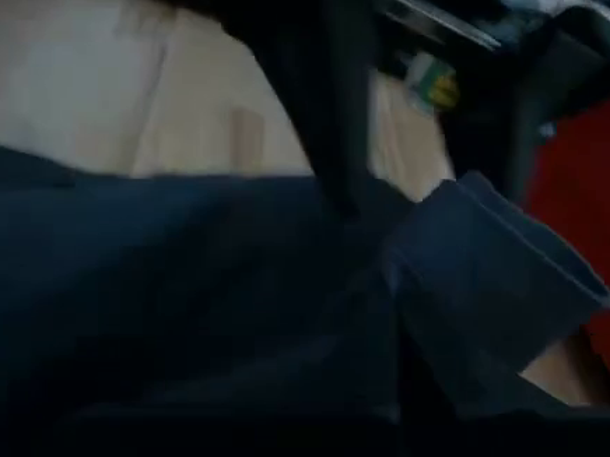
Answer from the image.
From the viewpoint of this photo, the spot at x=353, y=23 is 11.6 cm away.
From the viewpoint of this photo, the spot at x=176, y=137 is 36.1 cm away.
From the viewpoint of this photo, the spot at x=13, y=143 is 31.2 cm away.
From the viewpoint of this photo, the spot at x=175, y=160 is 34.7 cm away.
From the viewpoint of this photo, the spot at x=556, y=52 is 14.6 cm away.
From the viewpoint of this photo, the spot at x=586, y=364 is 35.7 cm away.
